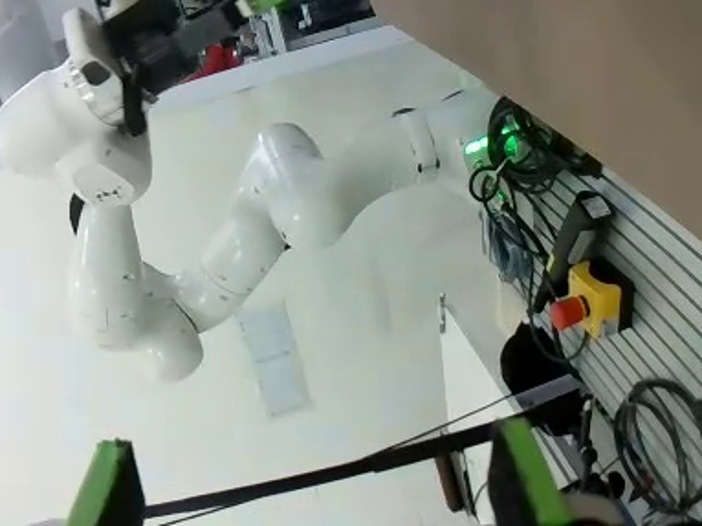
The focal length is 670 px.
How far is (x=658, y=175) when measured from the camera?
1.539ft

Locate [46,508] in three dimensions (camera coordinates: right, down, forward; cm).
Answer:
(-126.8, 106.6, 248.9)

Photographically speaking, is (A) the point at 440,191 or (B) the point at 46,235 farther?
(A) the point at 440,191

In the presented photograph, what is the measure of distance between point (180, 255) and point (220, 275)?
1179 millimetres

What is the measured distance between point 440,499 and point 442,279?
38.38 inches

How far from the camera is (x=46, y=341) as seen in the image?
2074 mm

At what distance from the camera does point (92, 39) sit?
0.55 m

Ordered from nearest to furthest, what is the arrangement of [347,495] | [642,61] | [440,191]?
[642,61]
[440,191]
[347,495]

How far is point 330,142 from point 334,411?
117.2cm

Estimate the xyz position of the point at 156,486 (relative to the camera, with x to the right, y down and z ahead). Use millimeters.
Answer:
(-792, 943, 2584)

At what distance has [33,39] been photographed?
4360 millimetres

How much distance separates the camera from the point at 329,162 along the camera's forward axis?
931 mm

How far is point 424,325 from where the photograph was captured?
252.4 cm

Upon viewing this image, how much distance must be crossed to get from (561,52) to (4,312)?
1.98 metres

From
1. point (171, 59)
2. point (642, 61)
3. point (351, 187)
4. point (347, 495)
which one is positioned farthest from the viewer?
point (347, 495)

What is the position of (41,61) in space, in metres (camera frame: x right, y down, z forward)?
(-2.310, -1.522, 4.452)

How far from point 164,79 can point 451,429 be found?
1.13 m

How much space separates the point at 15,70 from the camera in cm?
385.3

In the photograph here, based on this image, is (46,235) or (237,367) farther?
(237,367)

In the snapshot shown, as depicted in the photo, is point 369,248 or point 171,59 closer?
point 171,59

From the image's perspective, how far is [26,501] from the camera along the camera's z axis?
244.1 centimetres

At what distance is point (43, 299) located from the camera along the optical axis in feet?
6.53

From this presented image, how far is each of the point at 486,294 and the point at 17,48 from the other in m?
3.50
